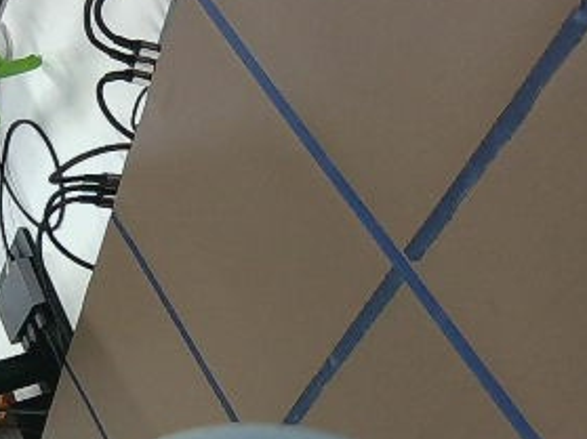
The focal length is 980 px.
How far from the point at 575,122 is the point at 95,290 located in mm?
533

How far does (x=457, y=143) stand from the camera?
0.47 metres

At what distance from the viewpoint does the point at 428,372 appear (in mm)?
524

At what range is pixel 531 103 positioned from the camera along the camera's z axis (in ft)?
1.41

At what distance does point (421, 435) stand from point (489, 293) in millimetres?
108

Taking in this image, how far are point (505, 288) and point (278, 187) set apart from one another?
0.17m

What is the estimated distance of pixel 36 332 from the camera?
1155mm

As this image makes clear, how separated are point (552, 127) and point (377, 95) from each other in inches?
4.16

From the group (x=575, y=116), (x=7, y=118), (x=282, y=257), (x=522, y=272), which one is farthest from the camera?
(x=7, y=118)

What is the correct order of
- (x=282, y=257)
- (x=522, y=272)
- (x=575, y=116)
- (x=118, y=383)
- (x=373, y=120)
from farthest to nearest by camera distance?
(x=118, y=383)
(x=282, y=257)
(x=373, y=120)
(x=522, y=272)
(x=575, y=116)

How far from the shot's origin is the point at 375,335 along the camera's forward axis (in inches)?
21.74

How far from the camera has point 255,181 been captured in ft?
2.00

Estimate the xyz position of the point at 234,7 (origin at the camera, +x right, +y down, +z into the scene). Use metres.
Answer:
(-0.035, -0.126, 0.583)

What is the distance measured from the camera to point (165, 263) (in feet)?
2.40

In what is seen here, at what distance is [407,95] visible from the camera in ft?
1.60

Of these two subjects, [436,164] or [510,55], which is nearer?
[510,55]

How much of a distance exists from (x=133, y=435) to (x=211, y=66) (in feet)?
1.28

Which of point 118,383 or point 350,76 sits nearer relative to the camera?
point 350,76

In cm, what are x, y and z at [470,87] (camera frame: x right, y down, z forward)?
(7.9, -6.0, 45.5)

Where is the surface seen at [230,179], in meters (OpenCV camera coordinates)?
(-0.041, -0.026, 0.631)

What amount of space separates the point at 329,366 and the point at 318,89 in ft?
0.56

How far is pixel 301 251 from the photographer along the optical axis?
23.16 inches

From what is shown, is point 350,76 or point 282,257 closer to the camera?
point 350,76
